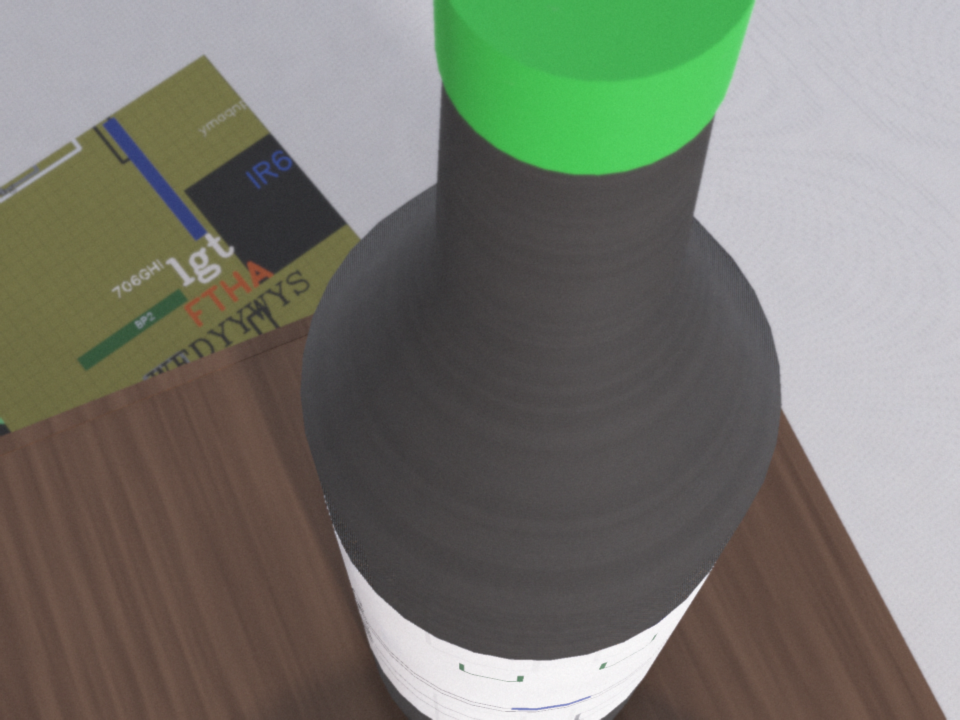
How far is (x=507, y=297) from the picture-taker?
0.182m

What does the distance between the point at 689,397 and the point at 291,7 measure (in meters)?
2.098

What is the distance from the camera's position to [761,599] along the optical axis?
42.3 centimetres

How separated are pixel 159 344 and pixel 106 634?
2.287ft

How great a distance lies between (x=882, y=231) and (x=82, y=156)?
1.269m

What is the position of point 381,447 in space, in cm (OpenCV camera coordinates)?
(-1.4, 1.2, 22.3)

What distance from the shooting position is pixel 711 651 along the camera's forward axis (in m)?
0.418

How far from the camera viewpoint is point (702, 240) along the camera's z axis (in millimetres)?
213

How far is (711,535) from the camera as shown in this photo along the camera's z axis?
0.234 m

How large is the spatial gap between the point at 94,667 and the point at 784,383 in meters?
1.689

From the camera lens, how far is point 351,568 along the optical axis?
283mm

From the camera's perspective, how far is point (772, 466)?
0.437 meters

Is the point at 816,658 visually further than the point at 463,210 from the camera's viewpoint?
Yes

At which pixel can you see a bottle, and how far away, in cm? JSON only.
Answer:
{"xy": [545, 366], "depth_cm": 19.5}

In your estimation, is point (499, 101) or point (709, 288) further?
point (709, 288)

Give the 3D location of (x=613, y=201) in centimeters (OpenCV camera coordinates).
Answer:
(1.3, -1.6, 15.8)

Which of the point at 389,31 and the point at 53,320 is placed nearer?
the point at 53,320

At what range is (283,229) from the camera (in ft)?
3.713
